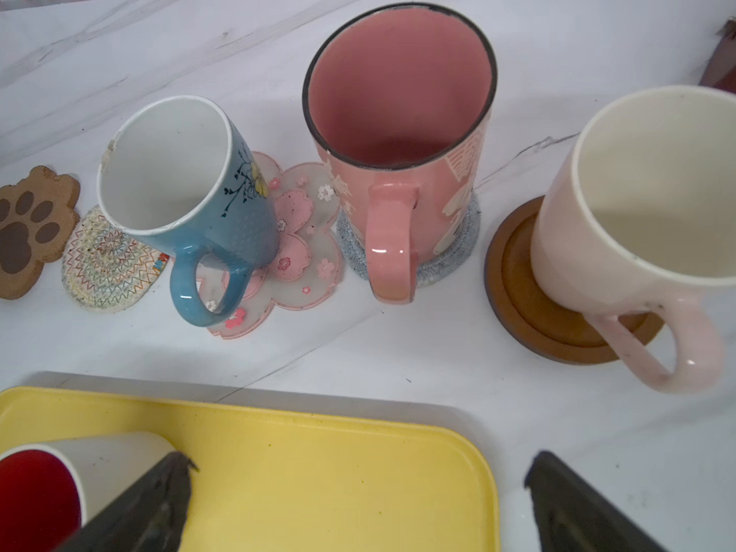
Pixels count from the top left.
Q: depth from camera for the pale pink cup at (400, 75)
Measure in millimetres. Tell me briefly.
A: 198 millimetres, roughly.
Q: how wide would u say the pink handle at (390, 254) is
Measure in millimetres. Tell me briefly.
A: Probably around 19 millimetres.
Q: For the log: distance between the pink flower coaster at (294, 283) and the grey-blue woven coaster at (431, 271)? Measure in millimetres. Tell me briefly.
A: Looks like 104 millimetres.
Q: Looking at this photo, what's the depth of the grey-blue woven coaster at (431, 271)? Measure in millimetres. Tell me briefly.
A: Its depth is about 247 millimetres.
